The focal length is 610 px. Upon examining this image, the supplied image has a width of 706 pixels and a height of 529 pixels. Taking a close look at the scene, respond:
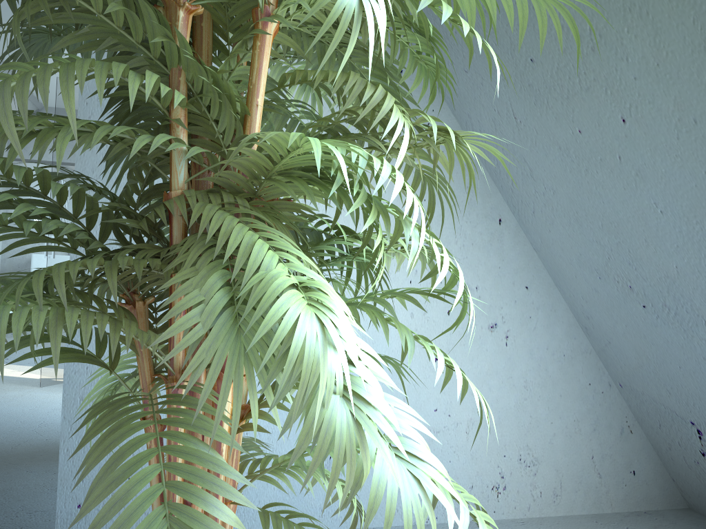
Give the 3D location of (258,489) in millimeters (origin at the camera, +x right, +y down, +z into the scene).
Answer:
(-298, 713, 1937)

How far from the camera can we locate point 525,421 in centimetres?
218

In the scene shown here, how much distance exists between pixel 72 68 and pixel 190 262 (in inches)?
9.7

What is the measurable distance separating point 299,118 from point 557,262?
4.34 ft

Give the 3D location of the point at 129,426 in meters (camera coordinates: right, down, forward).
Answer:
(-0.25, 0.18, 0.67)

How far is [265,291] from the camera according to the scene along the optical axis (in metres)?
0.59

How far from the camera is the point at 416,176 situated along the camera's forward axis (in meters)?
1.08

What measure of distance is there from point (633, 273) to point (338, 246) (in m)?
1.10

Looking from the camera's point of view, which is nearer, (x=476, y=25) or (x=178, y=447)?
(x=178, y=447)

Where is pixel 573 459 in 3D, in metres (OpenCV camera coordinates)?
(0.80, 0.71, 2.22)

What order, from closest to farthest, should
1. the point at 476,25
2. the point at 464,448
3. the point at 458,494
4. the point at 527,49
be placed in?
the point at 458,494, the point at 527,49, the point at 476,25, the point at 464,448

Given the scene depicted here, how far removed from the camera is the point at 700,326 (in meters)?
1.66

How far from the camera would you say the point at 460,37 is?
1805 mm

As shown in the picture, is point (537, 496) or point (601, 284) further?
point (537, 496)

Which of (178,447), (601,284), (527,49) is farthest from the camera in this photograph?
(601,284)

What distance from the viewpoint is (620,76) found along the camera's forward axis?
4.51 feet

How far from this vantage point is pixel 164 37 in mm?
746

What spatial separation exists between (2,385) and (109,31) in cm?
137

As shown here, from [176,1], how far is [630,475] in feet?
7.41

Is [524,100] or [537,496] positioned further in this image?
[537,496]

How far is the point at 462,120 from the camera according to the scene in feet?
6.82

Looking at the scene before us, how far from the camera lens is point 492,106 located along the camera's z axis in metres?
1.88

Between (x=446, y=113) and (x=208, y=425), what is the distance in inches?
64.9
